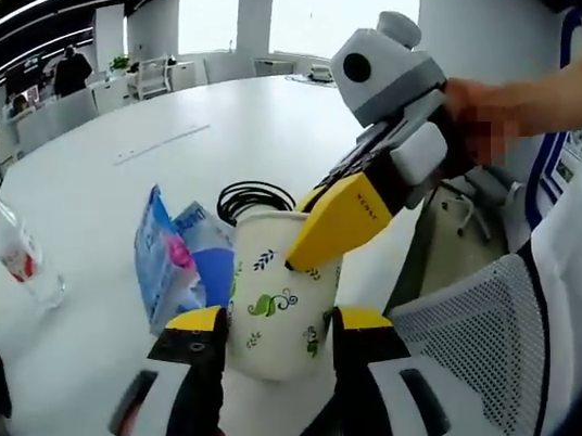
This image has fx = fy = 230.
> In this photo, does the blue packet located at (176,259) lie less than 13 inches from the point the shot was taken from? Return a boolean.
true
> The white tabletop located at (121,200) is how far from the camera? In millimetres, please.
~310 millimetres
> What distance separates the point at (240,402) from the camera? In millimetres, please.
~145 millimetres
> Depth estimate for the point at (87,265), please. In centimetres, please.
~21.0 centimetres
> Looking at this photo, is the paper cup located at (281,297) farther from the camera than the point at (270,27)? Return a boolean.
false
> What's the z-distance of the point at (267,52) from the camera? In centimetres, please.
~232.0 centimetres
